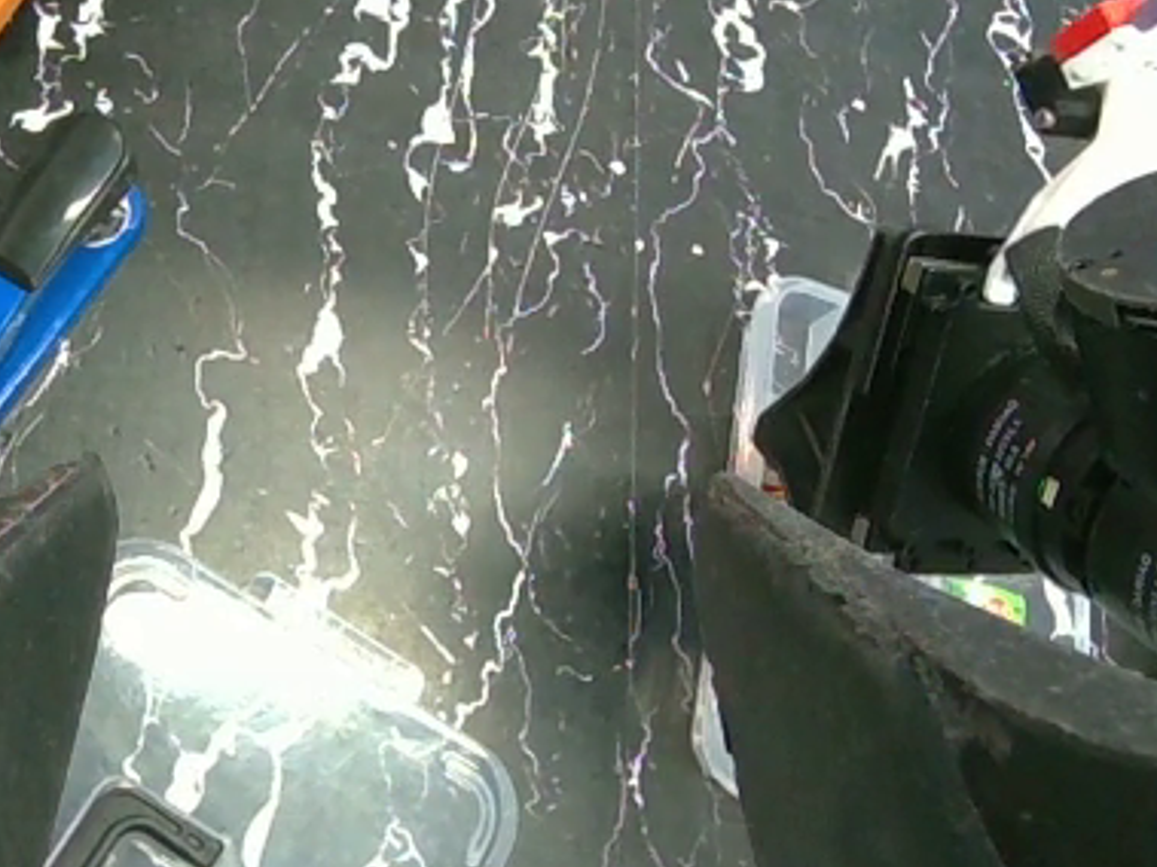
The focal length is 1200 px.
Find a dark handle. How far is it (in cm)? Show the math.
Position in the image: (77, 184)
Opposite edges: (27, 175), (86, 228)
Size in pixels = sqrt((86 - 27)^2 + (228 - 175)^2) = 79 px
Physical size ≈ 2.6 cm
Depth = focal length * physical size / size in pixels = 1200 * 2.6 / 79 = 39.5 cm
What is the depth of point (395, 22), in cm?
50.7
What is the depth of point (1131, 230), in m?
0.237
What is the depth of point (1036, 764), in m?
0.068
